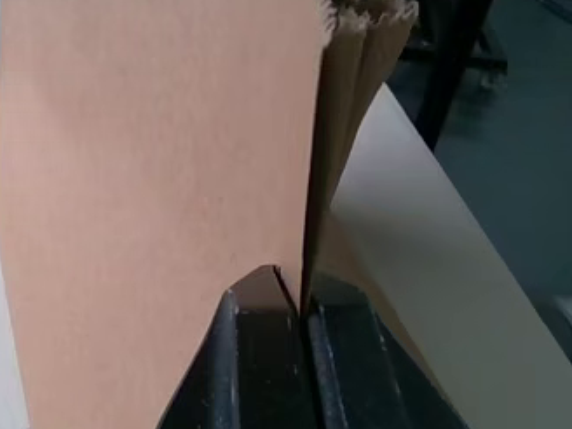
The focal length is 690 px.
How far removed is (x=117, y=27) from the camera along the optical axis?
13.7cm

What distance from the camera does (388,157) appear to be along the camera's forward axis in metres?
0.328

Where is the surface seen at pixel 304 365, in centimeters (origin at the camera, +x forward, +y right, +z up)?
(7.0, 0.2, -1.5)

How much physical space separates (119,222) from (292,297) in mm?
62

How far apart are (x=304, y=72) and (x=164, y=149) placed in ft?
0.150

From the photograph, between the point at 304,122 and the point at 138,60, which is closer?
the point at 304,122

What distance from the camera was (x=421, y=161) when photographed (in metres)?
0.325

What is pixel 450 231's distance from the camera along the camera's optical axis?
0.956 feet

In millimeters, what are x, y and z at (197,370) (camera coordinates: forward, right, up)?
(69, -9, -16)

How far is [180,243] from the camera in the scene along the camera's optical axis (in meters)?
0.112

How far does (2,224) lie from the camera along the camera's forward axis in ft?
0.776

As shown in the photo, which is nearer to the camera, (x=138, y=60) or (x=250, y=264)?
(x=250, y=264)

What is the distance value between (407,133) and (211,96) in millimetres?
250

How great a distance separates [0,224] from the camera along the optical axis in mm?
241

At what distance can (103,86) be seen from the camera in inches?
5.66

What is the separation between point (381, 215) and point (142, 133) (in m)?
0.184

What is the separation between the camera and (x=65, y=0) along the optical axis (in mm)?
166

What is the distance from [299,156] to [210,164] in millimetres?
26

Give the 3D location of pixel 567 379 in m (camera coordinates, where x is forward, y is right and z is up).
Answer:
(0.241, 0.095, -0.056)
